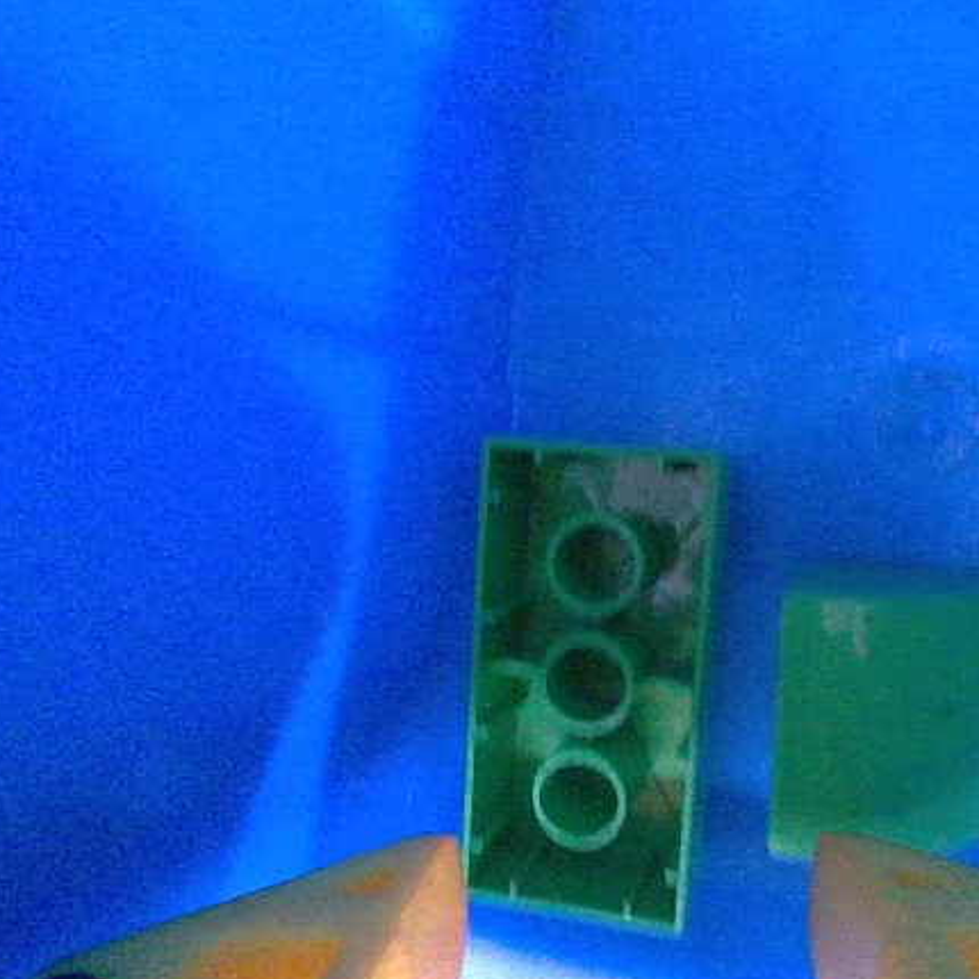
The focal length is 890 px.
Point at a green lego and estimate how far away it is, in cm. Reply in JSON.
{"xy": [602, 538], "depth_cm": 12.7}
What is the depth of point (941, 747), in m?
0.104
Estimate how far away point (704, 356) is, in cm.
13.2
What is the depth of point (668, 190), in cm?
13.1
